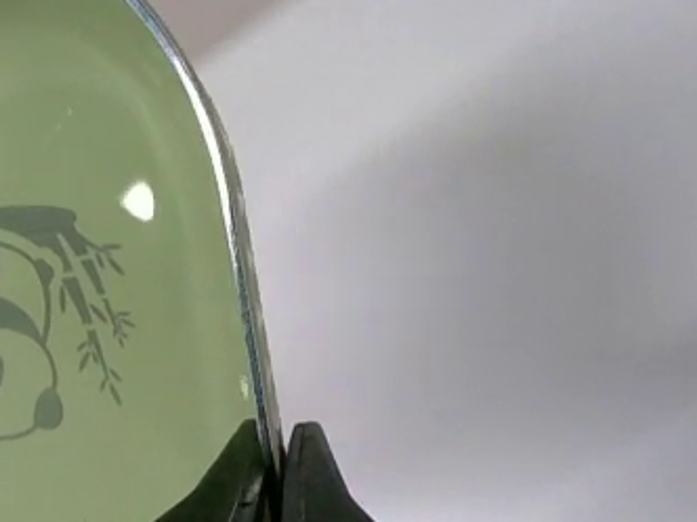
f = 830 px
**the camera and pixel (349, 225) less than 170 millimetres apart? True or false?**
False.

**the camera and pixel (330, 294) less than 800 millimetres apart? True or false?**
True.

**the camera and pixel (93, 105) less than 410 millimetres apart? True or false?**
True.

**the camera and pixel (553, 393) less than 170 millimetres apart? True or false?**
False.

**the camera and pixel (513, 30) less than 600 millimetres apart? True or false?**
True.

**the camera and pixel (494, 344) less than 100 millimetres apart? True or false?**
False.

